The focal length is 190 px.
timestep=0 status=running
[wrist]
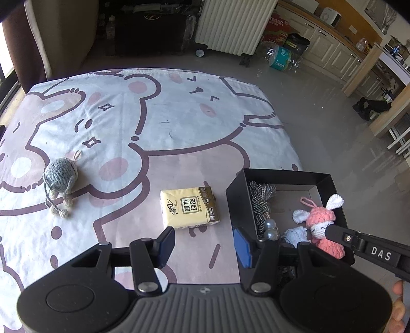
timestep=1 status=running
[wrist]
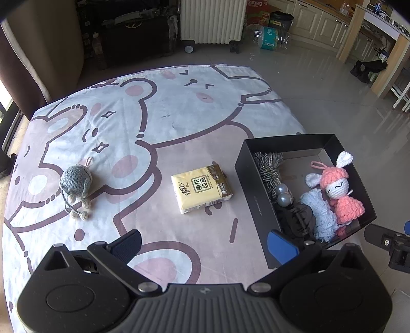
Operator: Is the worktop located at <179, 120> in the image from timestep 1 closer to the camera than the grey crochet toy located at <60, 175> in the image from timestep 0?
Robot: nope
